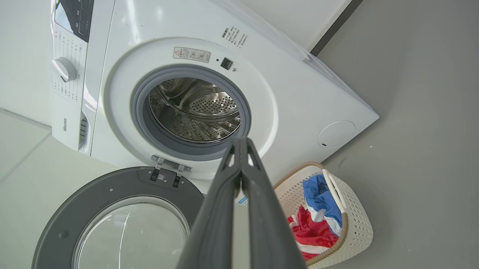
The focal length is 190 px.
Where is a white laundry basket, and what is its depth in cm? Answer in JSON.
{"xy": [354, 240], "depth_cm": 39.4}
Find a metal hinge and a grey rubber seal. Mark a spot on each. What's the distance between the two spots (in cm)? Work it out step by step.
Metal hinge: pixel (165, 165), depth ≈ 64.2 cm
Grey rubber seal: pixel (183, 150), depth ≈ 64.9 cm
Difference across the image ≈ 8.2 cm
Depth difference = 64.9 - 64.2 = 0.7 cm
Total distance = √(difference across the image² + depth difference²) = √(8.2² + 0.7²) = 8.2 cm
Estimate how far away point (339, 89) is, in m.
0.462
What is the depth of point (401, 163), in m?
0.457
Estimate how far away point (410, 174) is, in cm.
43.2
